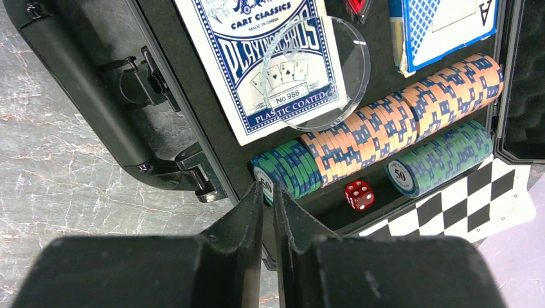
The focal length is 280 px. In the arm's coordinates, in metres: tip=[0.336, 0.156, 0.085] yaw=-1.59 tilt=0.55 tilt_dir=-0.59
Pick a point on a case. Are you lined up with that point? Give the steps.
Case: pixel (209, 170)
Spot straight below the gripper: (260, 173)
Offset right in the picture ≈ -0.028 m
Offset up in the picture ≈ 0.000 m
Picture right, in the arm's axes = (cos(yaw), sin(yaw)) = (cos(-1.59), sin(-1.59)) = (-0.019, -1.000)
Picture up, in the arm's axes = (-sin(yaw), cos(yaw)) = (1.000, -0.019)
Move = offset right * picture right + offset up * picture up = -0.028 * (-0.019, -1.000) + 0.000 * (1.000, -0.019) = (0.001, 0.028) m
Target = tip + move = (0.336, 0.156) + (0.001, 0.028) = (0.337, 0.184) m
Length of the move = sqrt(0.001^2 + 0.028^2) = 0.028 m
Lined up (within 0.02 m)? 0.028 >= 0.02, so no
